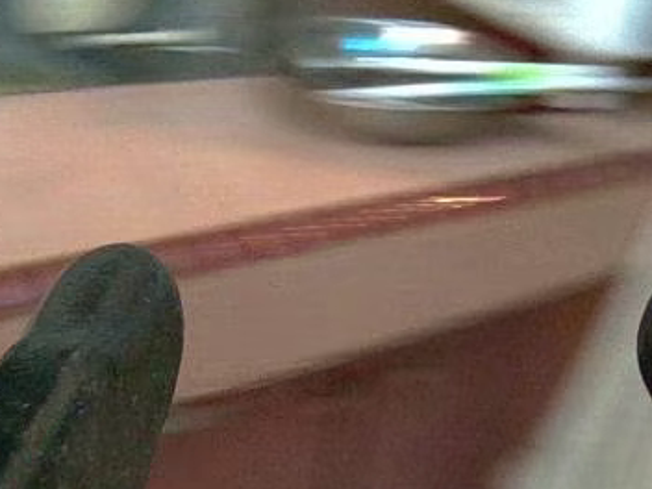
Pixel (93, 351): more than 10 centimetres from the lens or not?
Nope.
Pixel (104, 328): more than 5.9 centimetres from the lens or not?
Yep.
Pixel (321, 467): more than 23 centimetres from the lens or not?
Yep.
Pixel (32, 454): more than 10 centimetres from the lens or not?
Nope.
Pixel (32, 347): more than 3.1 centimetres from the lens or not?
Yep.
